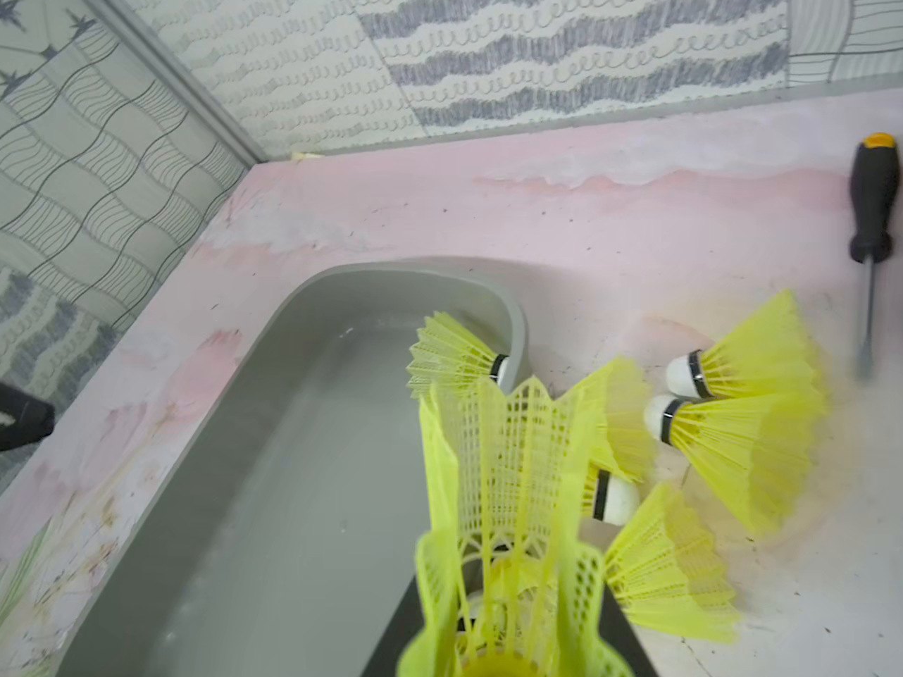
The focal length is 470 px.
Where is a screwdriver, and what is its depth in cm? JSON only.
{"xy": [874, 181], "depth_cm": 28.8}
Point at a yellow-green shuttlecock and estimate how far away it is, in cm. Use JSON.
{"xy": [451, 357], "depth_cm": 32.7}
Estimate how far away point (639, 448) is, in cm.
26.8
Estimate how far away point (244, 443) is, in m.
0.395
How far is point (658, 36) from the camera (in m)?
0.416
